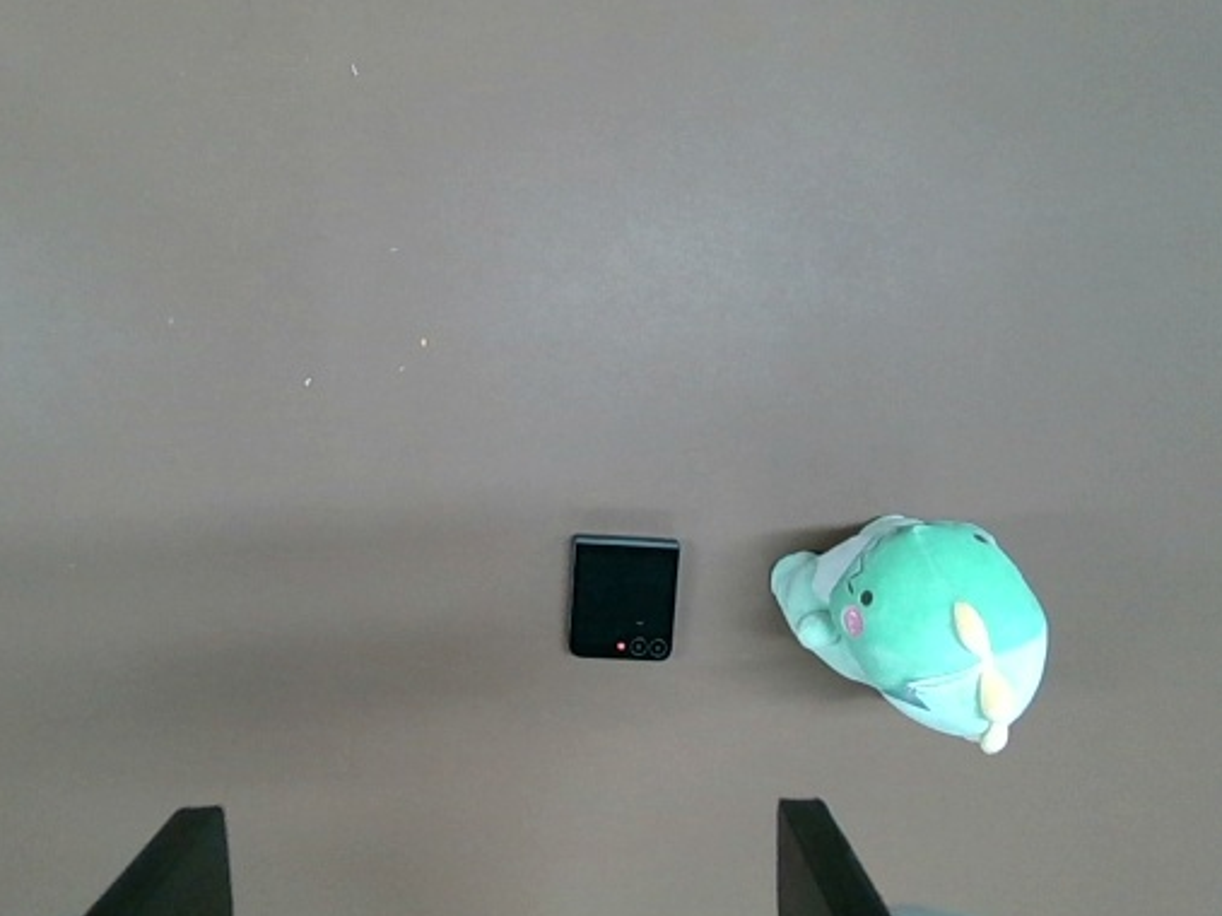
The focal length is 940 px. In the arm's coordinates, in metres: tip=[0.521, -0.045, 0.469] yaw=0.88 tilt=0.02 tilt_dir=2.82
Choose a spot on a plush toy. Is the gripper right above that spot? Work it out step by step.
Plush toy: at (921, 611)
Going straight down, the gripper lands at: (546, 499)
Error right in the image ≈ 0.190 m
Error up in the image ≈ -0.038 m
Image right, in the arm's axes = (cos(yaw), sin(yaw)) = (cos(0.88), sin(0.88)) = (0.637, 0.771)
Image up, in the arm's axes = (-sin(yaw), cos(yaw)) = (-0.771, 0.637)
Move = error right × image right + error up × image up = 0.190 × (0.637, 0.771) + (-0.038) × (-0.771, 0.637) = (0.150, 0.122) m
New position = tip + move = (0.521, -0.045) + (0.150, 0.122) = (0.671, 0.077) m
Length of the move = √(0.150² + 0.122²) = 0.193 m
Lined up (within 0.02 m)? 0.193 ≥ 0.02, so no
